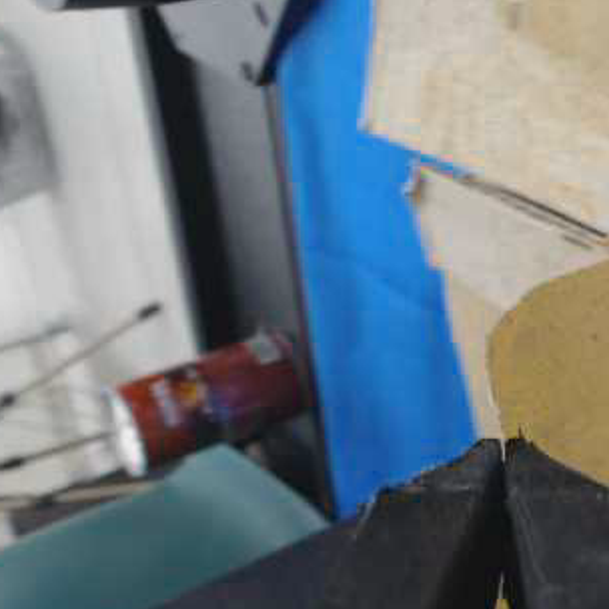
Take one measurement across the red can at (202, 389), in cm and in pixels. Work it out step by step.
Actual size ≈ 4.8 cm
Edge pixels: (193, 361), (221, 441)
Size in the image = √((221 - 193)² + (441 - 361)²) = 85 px
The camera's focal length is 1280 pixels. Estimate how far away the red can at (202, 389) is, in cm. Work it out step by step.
Distance from the camera = focal length · actual size / size in the image = 1280 · 4.8 / 85 = 72.3 cm
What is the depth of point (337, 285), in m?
0.630
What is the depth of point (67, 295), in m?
4.131
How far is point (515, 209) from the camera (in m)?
0.246
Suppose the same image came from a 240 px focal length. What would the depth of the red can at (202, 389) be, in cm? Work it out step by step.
Distance from the camera = focal length · actual size / size in the image = 240 · 4.8 / 85 = 13.6 cm
